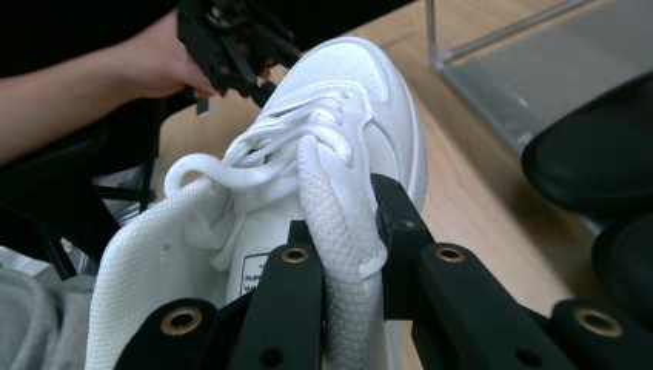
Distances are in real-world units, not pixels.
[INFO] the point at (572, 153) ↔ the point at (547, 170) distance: 2.3 cm.
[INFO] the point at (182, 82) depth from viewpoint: 31.3 cm.
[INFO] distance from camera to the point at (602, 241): 21.2 cm.
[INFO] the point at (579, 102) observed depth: 30.9 cm.
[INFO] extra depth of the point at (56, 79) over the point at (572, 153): 8.4 cm.
